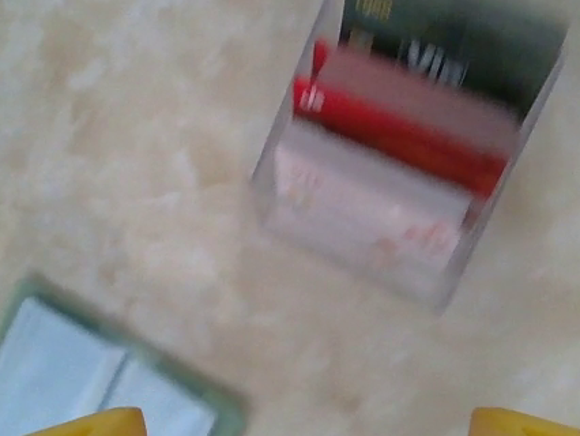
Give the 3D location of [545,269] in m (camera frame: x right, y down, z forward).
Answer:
(0.124, 0.025, 0.255)

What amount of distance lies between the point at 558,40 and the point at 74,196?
0.27m

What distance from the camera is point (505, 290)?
0.26m

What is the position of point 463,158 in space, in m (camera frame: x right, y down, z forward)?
(0.069, -0.023, 0.210)

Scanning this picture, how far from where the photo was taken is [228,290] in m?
0.29

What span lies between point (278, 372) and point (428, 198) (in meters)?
0.12

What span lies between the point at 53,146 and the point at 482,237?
25.5 centimetres

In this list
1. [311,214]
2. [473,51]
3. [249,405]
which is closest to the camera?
[473,51]

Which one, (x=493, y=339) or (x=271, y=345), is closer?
(x=493, y=339)

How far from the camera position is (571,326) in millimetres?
249

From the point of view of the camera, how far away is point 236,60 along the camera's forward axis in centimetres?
31.0

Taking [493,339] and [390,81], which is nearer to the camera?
[390,81]

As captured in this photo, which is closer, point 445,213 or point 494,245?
point 445,213

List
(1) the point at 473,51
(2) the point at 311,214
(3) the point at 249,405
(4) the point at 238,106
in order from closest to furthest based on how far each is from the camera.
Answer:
(1) the point at 473,51
(2) the point at 311,214
(3) the point at 249,405
(4) the point at 238,106

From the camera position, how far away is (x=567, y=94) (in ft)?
0.87

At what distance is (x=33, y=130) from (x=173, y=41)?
10.4 centimetres

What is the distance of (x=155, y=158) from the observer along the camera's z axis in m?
0.31

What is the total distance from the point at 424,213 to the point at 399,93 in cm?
5.0

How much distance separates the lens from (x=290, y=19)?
30.5 cm

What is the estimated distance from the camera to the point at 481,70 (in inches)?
8.33

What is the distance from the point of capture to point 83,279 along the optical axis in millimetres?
314

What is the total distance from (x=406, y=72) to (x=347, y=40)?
0.098 feet

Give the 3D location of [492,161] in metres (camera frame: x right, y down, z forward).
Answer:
(0.078, -0.022, 0.206)
